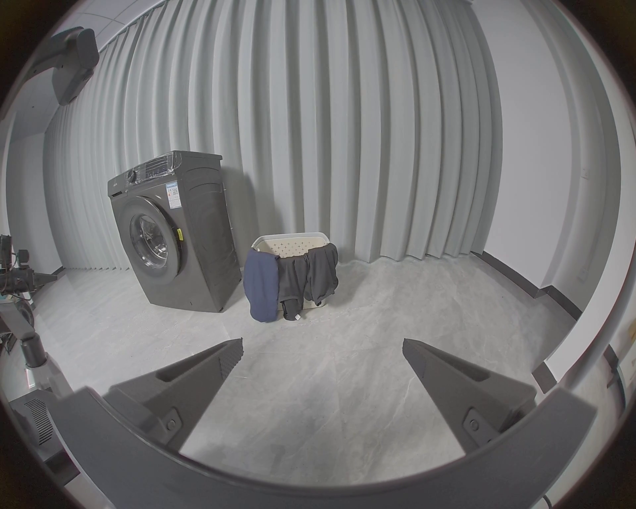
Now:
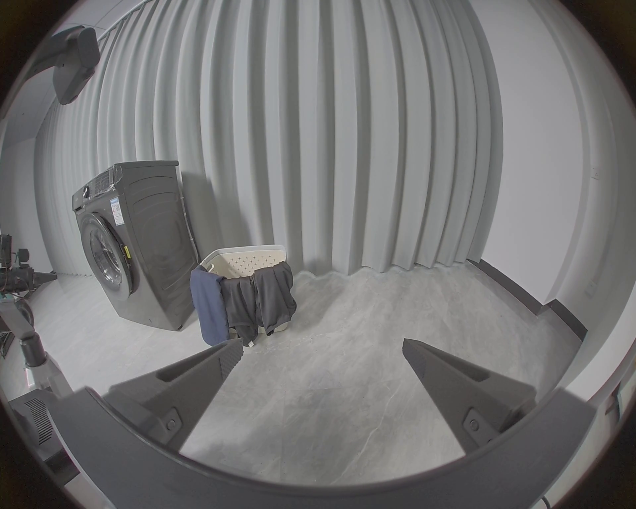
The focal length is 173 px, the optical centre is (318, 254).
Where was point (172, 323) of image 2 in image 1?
[215, 304]
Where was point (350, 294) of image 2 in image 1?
[373, 277]
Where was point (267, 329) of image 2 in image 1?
[316, 301]
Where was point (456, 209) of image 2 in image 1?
[461, 206]
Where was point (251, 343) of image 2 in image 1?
[298, 316]
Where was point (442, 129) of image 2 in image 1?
[449, 137]
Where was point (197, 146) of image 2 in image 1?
[236, 144]
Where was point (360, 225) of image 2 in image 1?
[381, 219]
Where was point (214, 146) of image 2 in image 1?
[254, 144]
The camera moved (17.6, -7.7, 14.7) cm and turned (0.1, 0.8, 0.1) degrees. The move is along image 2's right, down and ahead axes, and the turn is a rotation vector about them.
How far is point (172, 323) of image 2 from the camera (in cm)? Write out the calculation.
In image 1: (215, 304)
Lens distortion: too large to triangulate
Estimated depth: about 67.5 cm
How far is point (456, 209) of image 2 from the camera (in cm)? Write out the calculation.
In image 1: (461, 206)
Lens distortion: too large to triangulate
Estimated depth: about 104.2 cm
